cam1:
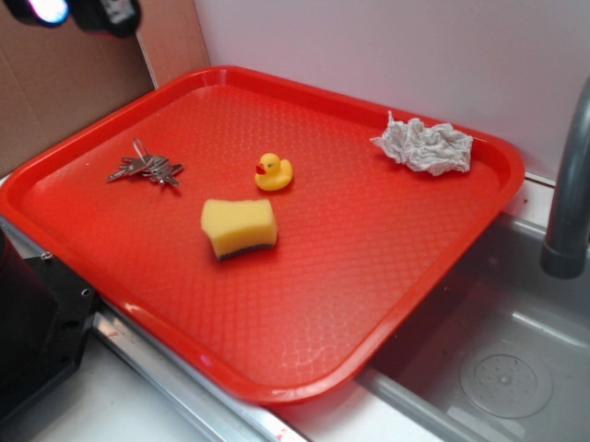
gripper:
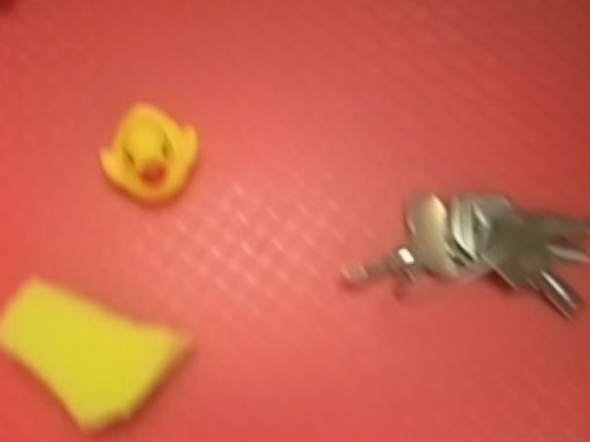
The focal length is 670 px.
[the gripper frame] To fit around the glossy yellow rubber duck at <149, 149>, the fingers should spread 31 millimetres.
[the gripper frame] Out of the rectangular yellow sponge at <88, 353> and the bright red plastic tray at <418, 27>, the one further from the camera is the bright red plastic tray.
